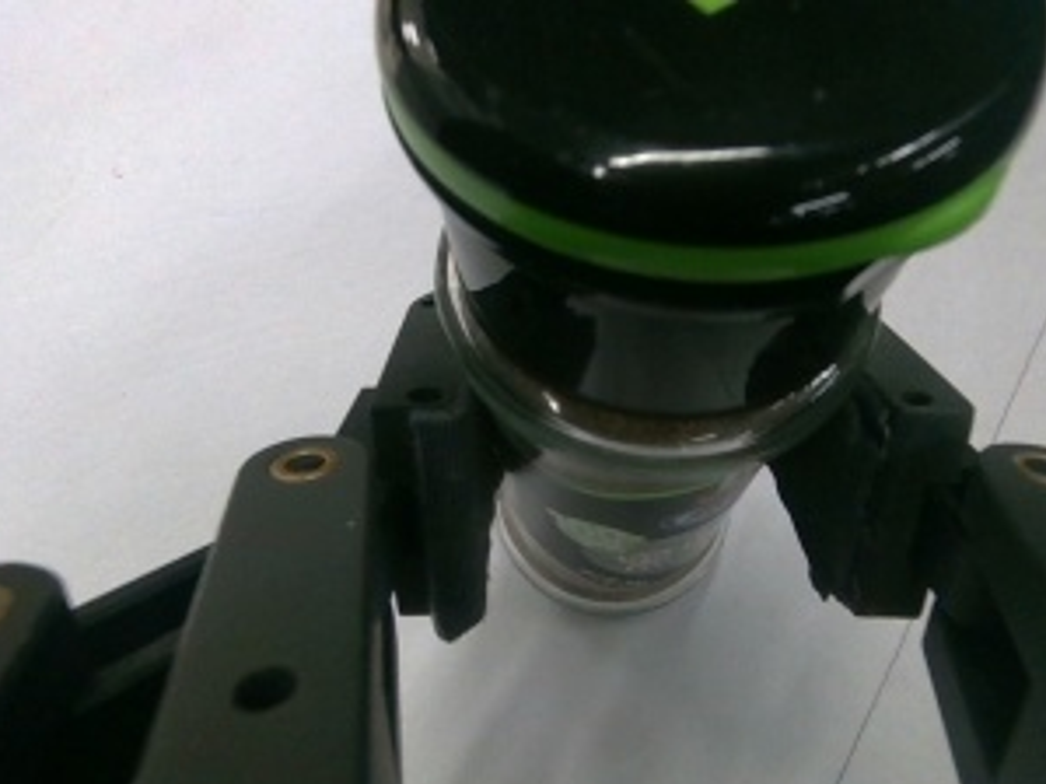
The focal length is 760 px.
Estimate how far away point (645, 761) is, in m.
0.126
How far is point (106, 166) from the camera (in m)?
0.175
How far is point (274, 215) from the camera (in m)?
0.170
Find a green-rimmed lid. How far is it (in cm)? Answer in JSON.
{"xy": [704, 141], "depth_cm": 4.0}
